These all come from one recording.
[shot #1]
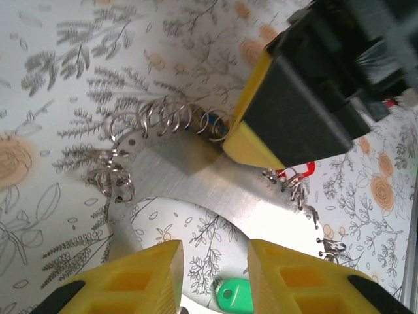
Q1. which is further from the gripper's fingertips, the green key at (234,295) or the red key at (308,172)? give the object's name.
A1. the red key

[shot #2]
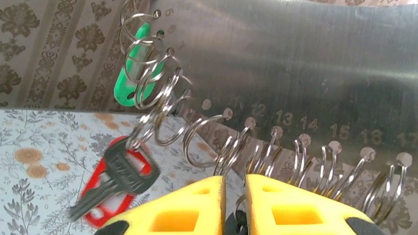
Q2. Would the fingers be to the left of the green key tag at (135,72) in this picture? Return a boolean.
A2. false

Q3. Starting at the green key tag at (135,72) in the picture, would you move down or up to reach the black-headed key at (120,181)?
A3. down

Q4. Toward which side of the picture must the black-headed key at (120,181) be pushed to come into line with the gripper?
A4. right

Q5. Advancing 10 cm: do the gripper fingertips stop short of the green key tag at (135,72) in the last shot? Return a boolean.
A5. false

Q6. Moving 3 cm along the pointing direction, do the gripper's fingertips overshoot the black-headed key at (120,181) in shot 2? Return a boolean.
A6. true

